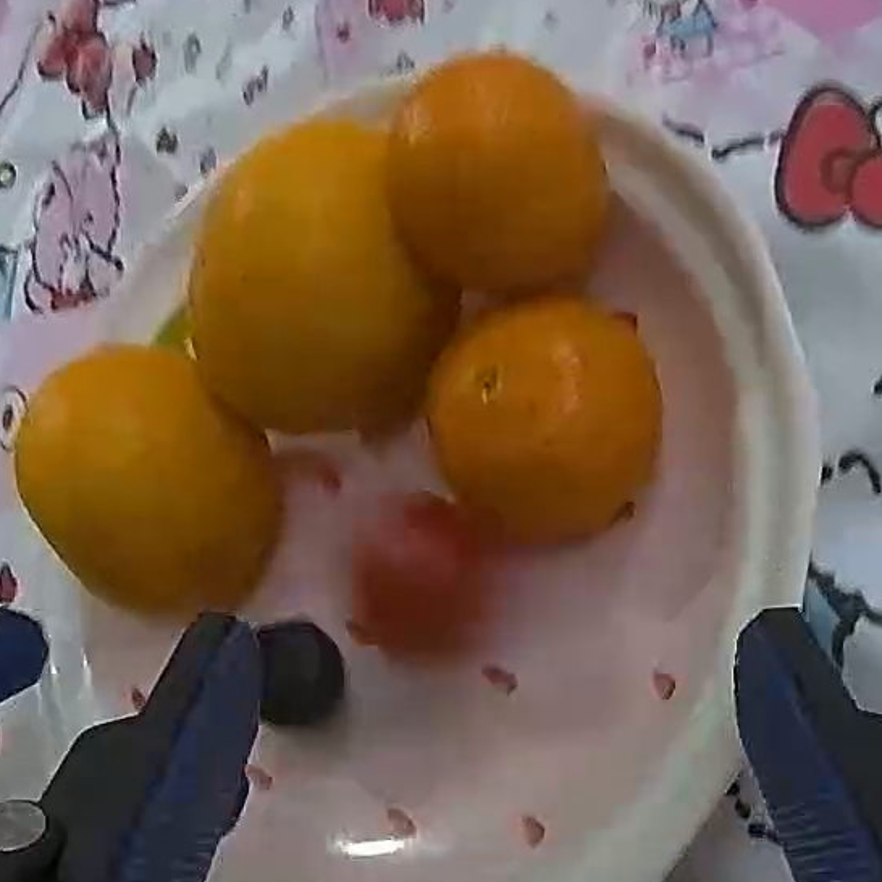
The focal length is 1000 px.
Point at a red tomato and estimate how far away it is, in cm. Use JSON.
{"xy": [420, 561], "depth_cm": 20.1}
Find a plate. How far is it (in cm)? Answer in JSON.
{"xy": [493, 810], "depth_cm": 17.6}
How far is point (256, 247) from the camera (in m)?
0.186
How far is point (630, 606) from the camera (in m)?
0.177
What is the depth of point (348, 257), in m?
0.181
